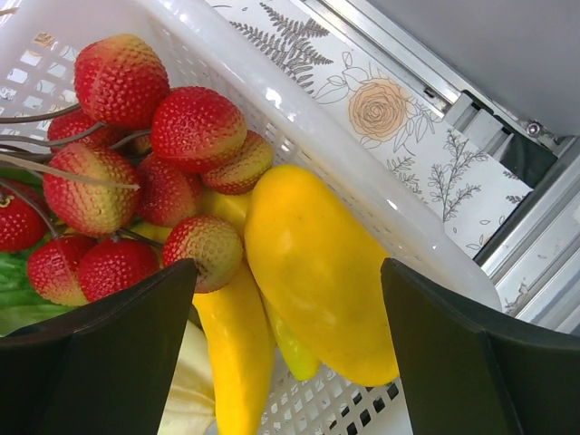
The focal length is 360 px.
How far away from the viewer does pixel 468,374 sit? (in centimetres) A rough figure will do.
About 8 cm from the camera.
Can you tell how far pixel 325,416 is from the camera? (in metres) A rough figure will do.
0.21 m, roughly.
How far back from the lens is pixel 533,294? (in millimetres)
I'd say 268 mm.
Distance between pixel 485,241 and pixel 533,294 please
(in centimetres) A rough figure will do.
Close to 6 cm.
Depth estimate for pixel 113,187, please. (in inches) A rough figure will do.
I'd say 5 in.
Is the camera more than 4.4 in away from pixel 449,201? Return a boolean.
true
